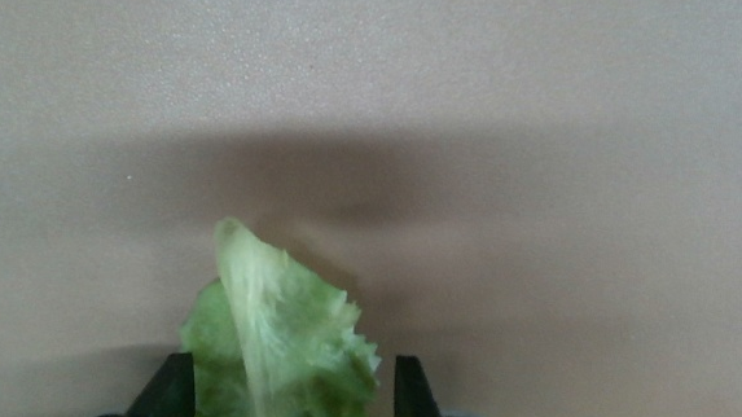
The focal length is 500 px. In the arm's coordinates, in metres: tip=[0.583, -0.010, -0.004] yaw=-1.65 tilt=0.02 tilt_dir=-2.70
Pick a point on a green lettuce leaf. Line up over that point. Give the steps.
Green lettuce leaf: at (285, 383)
Where the gripper would land: (297, 380)
Offset right in the image ≈ -0.003 m
Offset up in the image ≈ 0.007 m
Image right, in the arm's axes = (cos(yaw), sin(yaw)) = (cos(-1.65), sin(-1.65)) = (-0.079, -0.997)
Image up, in the arm's axes = (-sin(yaw), cos(yaw)) = (0.997, -0.079)
Move = offset right × image right + offset up × image up = -0.003 × (-0.079, -0.997) + 0.007 × (0.997, -0.079) = (0.007, 0.002) m
Target = tip + move = (0.583, -0.010) + (0.007, 0.002) = (0.590, -0.008) m
Length of the move = √(0.007² + 0.002²) = 0.007 m
Lined up already (within 0.02 m)? 0.007 < 0.02, so yes
